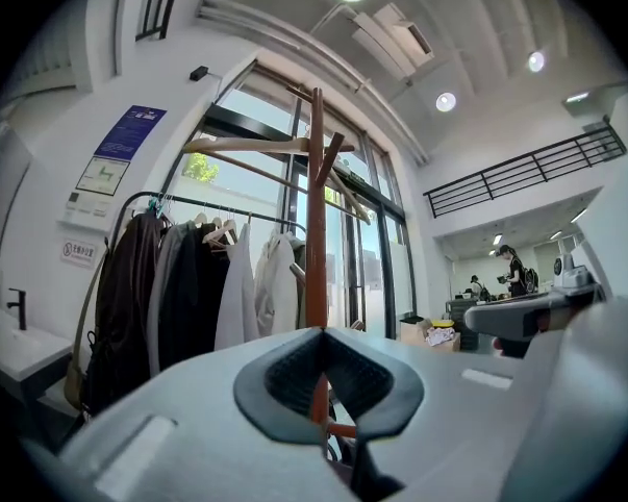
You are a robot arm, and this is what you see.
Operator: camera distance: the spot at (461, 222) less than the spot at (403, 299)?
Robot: No
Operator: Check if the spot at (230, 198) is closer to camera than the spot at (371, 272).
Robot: Yes
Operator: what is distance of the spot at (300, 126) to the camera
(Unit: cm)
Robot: 167
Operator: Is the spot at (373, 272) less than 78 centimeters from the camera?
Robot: No
